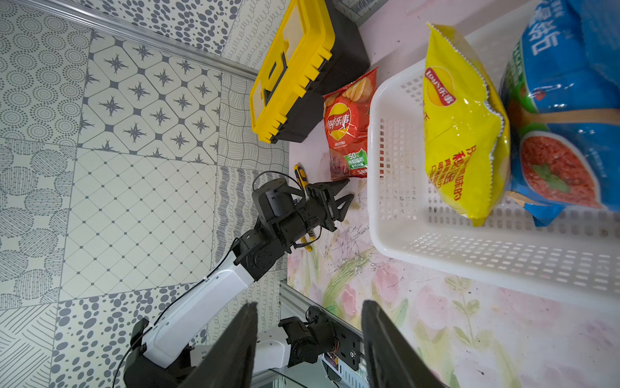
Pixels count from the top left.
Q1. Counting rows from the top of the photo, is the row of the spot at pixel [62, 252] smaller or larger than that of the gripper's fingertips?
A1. Smaller.

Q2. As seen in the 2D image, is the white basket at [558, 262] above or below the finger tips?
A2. Above.

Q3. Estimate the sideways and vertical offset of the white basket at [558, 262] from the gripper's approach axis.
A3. 26 cm to the right / 8 cm down.

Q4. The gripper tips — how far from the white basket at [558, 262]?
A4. Approximately 30 cm.

